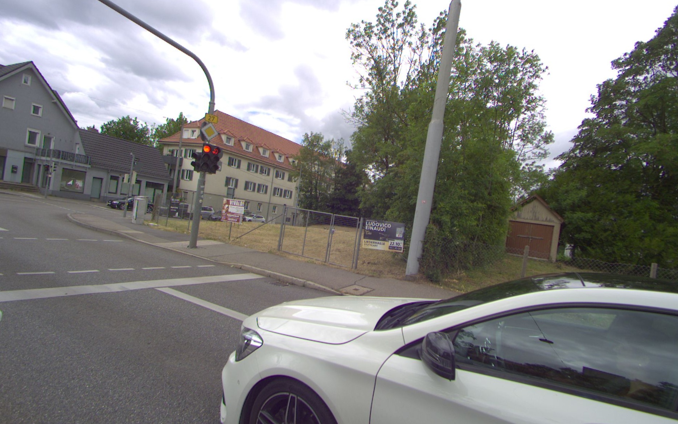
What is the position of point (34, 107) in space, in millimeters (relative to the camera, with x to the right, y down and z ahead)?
(-30266, -9947, 35766)

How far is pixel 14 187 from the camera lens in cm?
3359

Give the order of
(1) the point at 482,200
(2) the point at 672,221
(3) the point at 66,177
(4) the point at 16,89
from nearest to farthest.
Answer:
1. (1) the point at 482,200
2. (2) the point at 672,221
3. (4) the point at 16,89
4. (3) the point at 66,177

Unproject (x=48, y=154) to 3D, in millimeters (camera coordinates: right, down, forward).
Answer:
(-28057, -5336, 34680)

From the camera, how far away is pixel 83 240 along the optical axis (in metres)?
10.3

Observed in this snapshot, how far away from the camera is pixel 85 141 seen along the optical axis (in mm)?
38083

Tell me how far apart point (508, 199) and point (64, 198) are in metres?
39.3

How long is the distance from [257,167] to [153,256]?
48.9 metres

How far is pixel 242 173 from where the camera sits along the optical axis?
54438 mm

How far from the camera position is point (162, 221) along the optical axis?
20210 mm

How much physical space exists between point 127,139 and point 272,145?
22.2 meters

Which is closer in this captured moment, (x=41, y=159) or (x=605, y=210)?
(x=605, y=210)

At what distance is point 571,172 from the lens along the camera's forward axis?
22320mm

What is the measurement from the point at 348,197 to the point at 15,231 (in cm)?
3648

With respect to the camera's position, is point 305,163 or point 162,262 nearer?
point 162,262

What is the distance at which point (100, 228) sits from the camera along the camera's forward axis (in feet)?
43.5

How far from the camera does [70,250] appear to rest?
854 cm

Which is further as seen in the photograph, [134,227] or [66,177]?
[66,177]

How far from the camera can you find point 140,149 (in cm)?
4373

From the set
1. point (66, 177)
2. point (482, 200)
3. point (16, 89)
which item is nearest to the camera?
point (482, 200)

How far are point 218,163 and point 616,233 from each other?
69.5 ft

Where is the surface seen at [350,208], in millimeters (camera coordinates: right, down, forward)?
(1537, -473, 46346)

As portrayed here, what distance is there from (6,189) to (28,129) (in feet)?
20.6
